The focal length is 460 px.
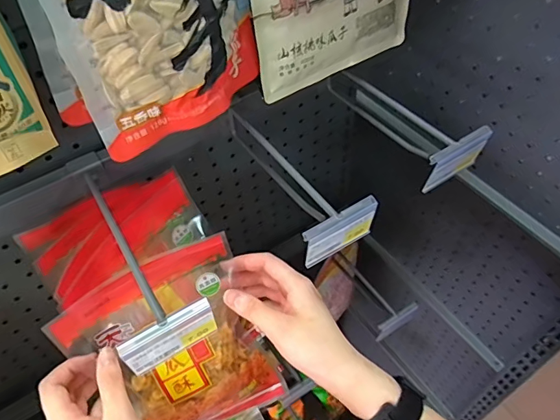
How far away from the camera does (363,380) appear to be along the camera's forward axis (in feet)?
1.165

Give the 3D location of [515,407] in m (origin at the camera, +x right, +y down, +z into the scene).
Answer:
(0.720, 0.603, 1.411)

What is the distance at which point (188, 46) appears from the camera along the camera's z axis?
1.011ft

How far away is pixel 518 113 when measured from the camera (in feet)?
1.741

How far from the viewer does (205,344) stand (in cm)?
39.3

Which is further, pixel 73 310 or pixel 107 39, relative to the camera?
pixel 73 310

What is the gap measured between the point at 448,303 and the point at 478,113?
0.372 metres

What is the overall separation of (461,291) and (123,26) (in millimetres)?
684

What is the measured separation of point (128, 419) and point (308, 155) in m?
0.408

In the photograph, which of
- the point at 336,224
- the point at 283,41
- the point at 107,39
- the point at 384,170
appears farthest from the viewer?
the point at 384,170

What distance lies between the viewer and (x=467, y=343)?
80.2cm

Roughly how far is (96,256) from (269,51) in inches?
8.64

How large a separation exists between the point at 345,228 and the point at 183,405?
0.217 m

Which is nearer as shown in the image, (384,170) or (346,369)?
(346,369)

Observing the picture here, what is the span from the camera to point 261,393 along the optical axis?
453 mm

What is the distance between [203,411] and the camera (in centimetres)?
42.0

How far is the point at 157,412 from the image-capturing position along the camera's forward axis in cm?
40.0

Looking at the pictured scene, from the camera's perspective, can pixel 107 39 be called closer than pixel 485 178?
Yes

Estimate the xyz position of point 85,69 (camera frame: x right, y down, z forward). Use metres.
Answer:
(-0.120, -0.087, 0.283)

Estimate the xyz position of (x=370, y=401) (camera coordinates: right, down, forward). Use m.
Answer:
(0.069, 0.146, 0.352)

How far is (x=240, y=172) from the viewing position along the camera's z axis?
56.4cm

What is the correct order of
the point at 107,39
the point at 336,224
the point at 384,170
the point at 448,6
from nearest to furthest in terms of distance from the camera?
the point at 107,39 < the point at 336,224 < the point at 448,6 < the point at 384,170

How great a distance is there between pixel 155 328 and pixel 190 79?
0.170 meters
